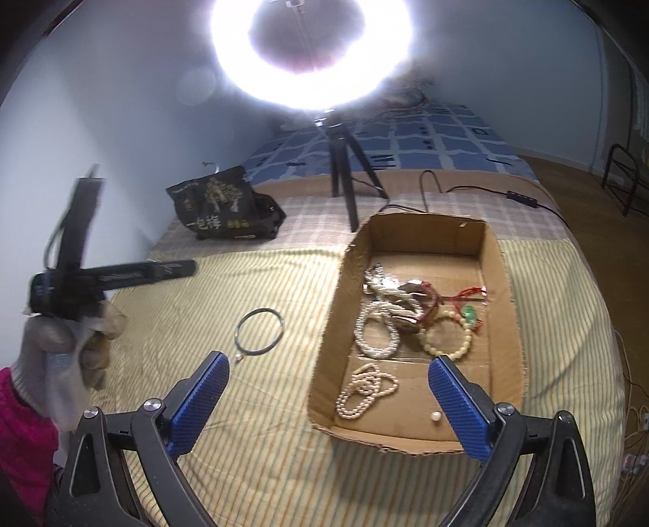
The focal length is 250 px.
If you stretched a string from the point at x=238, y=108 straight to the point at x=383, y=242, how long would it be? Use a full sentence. The real-world distance between the point at x=238, y=108 and the point at x=383, y=242 is approximately 36.9 inches.
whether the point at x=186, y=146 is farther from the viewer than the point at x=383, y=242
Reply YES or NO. YES.
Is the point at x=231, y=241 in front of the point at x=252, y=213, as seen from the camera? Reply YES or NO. NO.
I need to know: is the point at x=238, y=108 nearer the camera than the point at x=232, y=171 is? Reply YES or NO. NO.
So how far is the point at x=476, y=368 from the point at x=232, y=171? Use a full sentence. The estimated distance from the point at x=232, y=171 to the point at x=476, y=368 is 16.9 inches.
